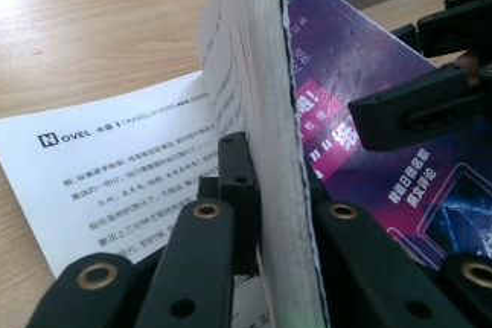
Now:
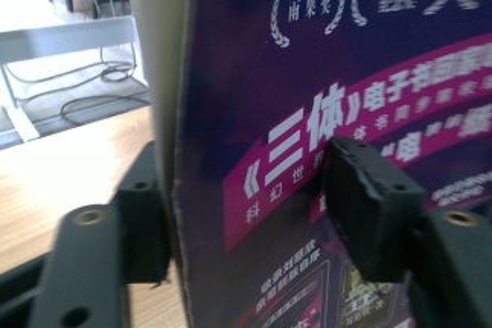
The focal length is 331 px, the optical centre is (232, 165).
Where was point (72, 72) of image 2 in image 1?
out of view
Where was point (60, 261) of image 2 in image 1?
on the gripper
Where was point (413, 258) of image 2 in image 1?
on the gripper
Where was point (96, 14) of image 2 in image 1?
out of view
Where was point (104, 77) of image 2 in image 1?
out of view
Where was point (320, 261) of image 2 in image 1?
moved
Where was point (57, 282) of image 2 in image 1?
on the gripper
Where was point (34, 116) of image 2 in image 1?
out of view
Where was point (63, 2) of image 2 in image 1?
out of view
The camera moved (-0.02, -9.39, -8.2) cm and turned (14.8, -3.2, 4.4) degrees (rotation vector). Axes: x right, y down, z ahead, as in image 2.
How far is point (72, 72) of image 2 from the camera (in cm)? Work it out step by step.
Match in image 1: out of view, so can't triangulate
Estimated depth ~ 202.4 cm
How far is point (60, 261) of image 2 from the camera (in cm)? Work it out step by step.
Match in image 1: it moves with the camera, so can't triangulate
Estimated depth ~ 6.0 cm
